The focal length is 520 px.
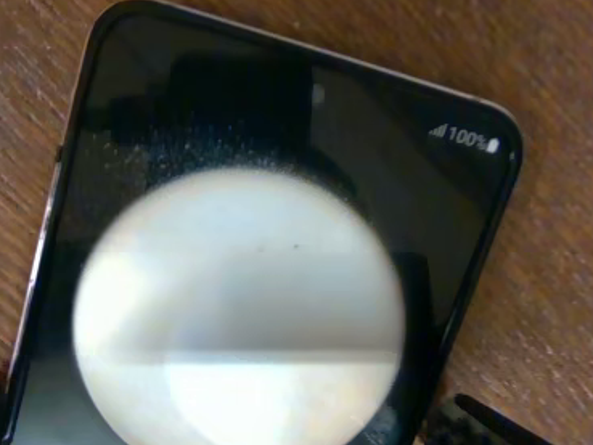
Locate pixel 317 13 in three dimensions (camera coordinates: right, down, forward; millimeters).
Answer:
(3, -37, 93)

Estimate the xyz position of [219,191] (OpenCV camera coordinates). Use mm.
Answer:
(-13, -5, 86)

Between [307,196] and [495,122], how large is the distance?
3.5 cm

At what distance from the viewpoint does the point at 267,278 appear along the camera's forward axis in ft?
0.285

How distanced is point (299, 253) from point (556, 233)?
0.053 meters

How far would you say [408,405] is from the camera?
0.333 feet

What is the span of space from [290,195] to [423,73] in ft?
0.110

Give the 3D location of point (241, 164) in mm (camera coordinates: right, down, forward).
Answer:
(-9, -10, 88)

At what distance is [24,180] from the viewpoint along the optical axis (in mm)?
89

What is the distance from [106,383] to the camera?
0.283ft

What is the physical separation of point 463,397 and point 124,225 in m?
0.068

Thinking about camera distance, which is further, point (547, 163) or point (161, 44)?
point (547, 163)

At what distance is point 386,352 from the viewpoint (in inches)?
3.68

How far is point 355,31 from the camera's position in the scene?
0.311 ft

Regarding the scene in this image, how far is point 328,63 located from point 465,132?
0.087 feet

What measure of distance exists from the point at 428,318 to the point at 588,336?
0.121 feet

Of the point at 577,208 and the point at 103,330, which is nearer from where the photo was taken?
the point at 103,330

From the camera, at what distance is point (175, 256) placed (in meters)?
0.085

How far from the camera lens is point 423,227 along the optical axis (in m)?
0.096

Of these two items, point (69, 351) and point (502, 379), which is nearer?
point (69, 351)

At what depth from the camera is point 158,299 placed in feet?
0.278
